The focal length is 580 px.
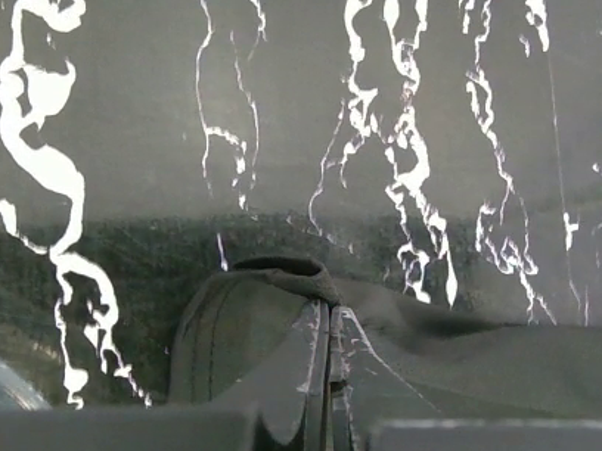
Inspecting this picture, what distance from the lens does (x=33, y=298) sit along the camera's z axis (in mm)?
192

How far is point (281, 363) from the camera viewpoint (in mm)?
103

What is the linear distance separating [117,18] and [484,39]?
0.156 metres

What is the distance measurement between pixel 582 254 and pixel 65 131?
0.728 feet

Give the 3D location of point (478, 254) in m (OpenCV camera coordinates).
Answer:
(0.076, 0.012, 0.242)

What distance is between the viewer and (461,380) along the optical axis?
0.229 metres

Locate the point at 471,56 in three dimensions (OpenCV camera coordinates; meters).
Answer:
(0.076, -0.075, 0.255)

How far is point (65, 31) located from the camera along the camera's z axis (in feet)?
0.679

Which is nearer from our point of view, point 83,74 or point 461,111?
point 83,74

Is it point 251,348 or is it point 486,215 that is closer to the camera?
point 251,348

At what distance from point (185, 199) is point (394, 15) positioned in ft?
0.393

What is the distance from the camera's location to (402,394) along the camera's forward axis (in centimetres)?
8.9

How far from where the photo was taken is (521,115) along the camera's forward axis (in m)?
0.258

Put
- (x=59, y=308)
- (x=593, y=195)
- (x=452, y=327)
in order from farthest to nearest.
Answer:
(x=593, y=195), (x=452, y=327), (x=59, y=308)

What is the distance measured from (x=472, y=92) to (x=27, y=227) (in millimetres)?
186

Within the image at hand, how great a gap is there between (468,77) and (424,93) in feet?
0.081

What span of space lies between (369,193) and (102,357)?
116 mm

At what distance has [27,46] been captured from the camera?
203 mm

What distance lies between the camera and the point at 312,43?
233 mm

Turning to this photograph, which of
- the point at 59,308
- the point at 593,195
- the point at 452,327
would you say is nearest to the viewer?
the point at 59,308

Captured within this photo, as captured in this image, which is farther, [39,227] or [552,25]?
[552,25]

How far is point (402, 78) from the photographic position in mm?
243

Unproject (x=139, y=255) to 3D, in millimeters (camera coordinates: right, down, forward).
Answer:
(-56, 11, 203)
